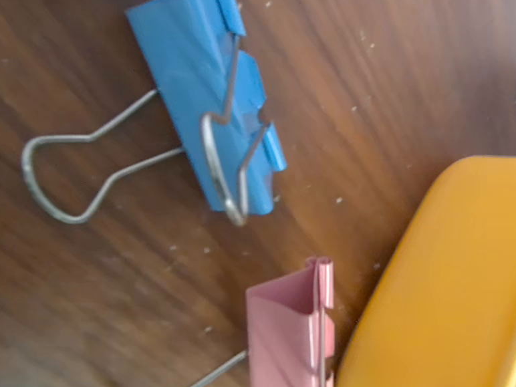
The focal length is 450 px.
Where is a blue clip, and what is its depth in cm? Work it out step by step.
Position in the image: (189, 28)
Edge pixels: (22, 166), (263, 89)
Span in pixels = sqrt((263 - 22)^2 + (166 - 89)^2) = 253 px
Real span: about 5.8 cm
Distance = focal length * real span / span in pixels = 450 * 5.8 / 253 = 10.3 cm
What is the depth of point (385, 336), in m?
0.16
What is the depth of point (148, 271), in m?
0.12
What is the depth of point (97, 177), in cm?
10.5
